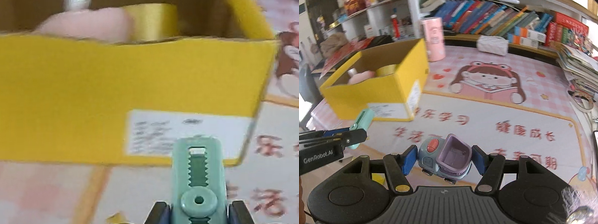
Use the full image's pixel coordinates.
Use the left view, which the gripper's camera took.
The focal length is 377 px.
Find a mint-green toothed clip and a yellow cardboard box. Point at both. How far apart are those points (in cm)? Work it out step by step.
Mint-green toothed clip: at (199, 211), depth ≈ 12.3 cm
Yellow cardboard box: at (96, 95), depth ≈ 23.6 cm
Difference in the image plane ≈ 8.2 cm
Depth difference = 23.6 − 12.3 = 11.3 cm
Distance = √(difference in the image plane² + depth difference²) = √(8.2² + 11.3²) = 14.0 cm
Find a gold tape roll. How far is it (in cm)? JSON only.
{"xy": [154, 19], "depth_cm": 31.9}
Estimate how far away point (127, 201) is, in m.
0.262
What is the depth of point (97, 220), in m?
0.246
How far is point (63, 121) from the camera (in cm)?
24.6
